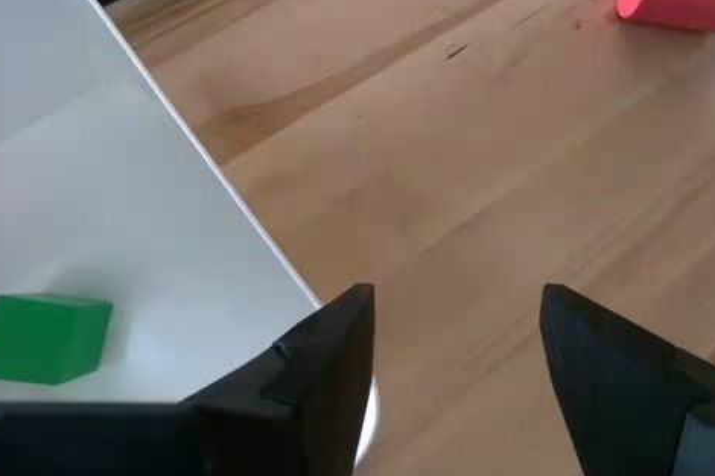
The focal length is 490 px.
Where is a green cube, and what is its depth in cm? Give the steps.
Position in the image: (43, 336)
Edge pixels: (37, 383), (47, 295)
Size in the image = √((47 - 37)² + (383 - 295)²) = 89 px
Actual size ≈ 3.3 cm
Distance from the camera = focal length · actual size / size in the image = 490 · 3.3 / 89 = 18.2 cm
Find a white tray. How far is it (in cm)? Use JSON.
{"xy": [113, 174], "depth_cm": 22.5}
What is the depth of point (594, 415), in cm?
8.3
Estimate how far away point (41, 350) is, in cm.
18.7
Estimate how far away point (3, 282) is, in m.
0.21
